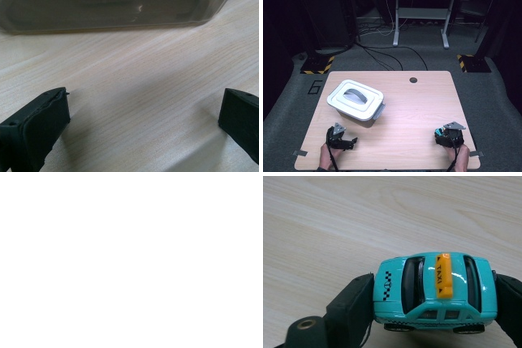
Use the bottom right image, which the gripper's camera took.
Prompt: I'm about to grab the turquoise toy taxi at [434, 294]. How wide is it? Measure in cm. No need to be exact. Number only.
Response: 3

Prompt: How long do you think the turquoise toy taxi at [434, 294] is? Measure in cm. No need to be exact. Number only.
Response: 5

